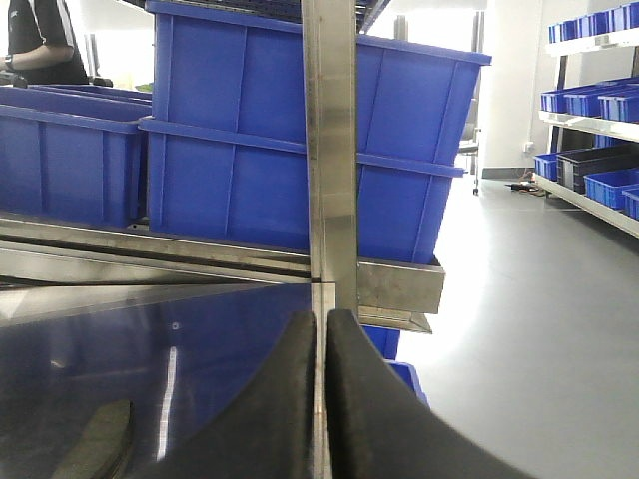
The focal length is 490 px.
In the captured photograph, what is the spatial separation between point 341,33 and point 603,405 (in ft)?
5.878

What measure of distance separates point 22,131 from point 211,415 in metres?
0.588

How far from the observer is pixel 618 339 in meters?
2.232

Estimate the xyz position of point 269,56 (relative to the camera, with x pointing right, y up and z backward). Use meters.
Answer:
(-0.074, 0.228, -0.686)

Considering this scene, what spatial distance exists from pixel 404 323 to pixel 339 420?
69.6 centimetres

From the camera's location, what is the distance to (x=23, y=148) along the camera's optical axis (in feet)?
2.524

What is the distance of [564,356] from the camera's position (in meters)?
2.119

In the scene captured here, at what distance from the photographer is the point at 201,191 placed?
29.50 inches

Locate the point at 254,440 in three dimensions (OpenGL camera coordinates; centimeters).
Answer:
(-0.9, -3.0, -6.8)

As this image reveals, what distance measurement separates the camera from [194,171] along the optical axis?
0.740 metres

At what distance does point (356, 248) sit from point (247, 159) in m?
0.212

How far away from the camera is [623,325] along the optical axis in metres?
2.358

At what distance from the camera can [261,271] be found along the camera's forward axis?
70.8 centimetres

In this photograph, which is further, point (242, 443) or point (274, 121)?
point (274, 121)

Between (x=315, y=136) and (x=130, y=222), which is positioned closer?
(x=315, y=136)

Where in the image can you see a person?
(35, 40)

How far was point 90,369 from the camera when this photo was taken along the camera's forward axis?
18.51 inches
